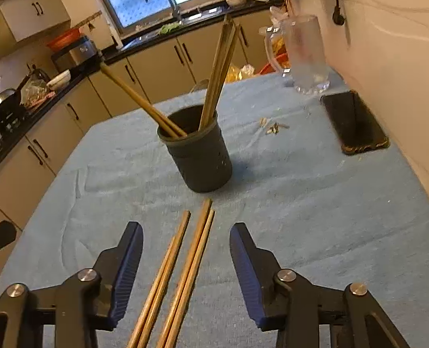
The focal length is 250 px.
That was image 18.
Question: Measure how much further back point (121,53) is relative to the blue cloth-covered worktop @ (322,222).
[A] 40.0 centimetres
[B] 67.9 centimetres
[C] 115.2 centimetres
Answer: C

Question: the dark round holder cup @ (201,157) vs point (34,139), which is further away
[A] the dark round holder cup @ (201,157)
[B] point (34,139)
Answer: B

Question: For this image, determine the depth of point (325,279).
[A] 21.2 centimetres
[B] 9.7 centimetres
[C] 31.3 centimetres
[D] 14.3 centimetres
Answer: A

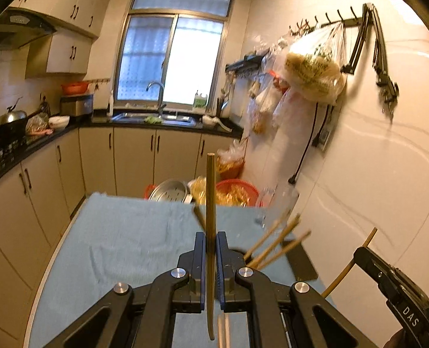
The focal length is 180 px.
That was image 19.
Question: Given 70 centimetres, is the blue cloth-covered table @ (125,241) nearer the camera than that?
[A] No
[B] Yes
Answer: B

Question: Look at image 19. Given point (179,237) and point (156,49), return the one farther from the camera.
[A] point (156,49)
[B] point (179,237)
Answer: A

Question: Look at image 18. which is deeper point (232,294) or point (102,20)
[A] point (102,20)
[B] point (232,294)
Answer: A

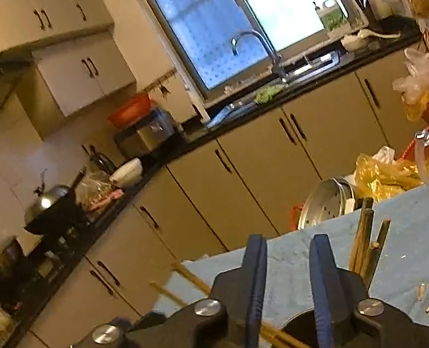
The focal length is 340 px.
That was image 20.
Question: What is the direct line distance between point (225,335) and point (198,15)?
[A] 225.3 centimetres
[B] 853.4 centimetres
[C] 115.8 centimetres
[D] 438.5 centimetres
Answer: A

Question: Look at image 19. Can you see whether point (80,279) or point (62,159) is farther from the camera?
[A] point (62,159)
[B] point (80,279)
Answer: A

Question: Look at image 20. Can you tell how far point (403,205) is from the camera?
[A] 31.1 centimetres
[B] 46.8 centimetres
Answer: B

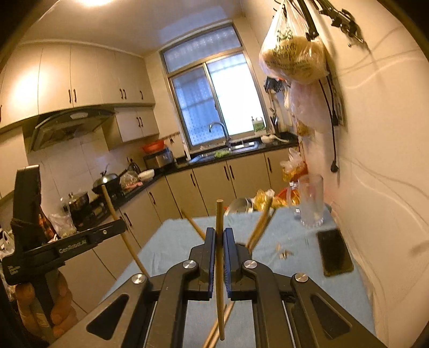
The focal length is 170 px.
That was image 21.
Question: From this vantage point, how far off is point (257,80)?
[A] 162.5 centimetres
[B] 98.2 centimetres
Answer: A

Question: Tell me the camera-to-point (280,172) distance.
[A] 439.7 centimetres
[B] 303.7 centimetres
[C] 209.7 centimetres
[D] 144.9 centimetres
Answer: D

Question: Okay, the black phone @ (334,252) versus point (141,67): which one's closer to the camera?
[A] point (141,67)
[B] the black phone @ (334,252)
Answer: B

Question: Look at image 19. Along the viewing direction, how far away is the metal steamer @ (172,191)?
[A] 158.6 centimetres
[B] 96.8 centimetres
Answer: B

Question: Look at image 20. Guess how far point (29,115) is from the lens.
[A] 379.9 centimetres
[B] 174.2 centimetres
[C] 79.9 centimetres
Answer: B

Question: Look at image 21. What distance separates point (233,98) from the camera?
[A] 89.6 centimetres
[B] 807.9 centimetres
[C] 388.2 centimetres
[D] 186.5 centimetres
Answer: D

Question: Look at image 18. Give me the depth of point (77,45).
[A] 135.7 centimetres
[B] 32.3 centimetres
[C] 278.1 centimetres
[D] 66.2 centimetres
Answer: A

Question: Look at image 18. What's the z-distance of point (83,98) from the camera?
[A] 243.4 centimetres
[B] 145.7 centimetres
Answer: B

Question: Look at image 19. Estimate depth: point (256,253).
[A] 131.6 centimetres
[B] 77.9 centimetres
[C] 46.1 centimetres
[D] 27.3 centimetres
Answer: C

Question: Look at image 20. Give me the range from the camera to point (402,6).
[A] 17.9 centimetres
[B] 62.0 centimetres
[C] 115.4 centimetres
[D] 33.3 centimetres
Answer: C

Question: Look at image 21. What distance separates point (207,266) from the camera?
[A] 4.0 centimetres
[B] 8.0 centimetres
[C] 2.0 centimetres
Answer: B

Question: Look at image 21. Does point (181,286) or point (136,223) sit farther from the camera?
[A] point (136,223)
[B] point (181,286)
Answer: A

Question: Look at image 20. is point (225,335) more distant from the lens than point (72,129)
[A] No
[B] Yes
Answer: A

